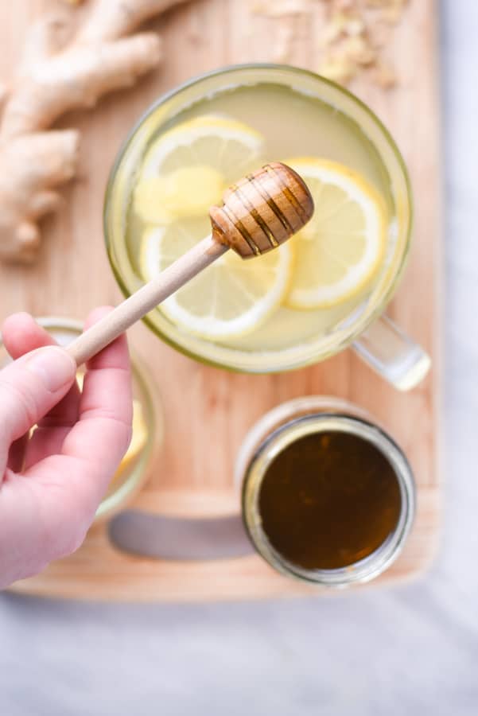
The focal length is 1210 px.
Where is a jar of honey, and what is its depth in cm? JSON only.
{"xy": [324, 492], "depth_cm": 43.6}
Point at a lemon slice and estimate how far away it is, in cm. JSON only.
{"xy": [217, 284], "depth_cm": 42.3}
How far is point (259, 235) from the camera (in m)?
0.363
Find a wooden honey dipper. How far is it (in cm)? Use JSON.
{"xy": [234, 229], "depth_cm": 36.2}
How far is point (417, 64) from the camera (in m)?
0.451
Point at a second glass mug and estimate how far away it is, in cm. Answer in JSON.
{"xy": [362, 317], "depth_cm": 42.0}
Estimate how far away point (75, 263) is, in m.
0.452
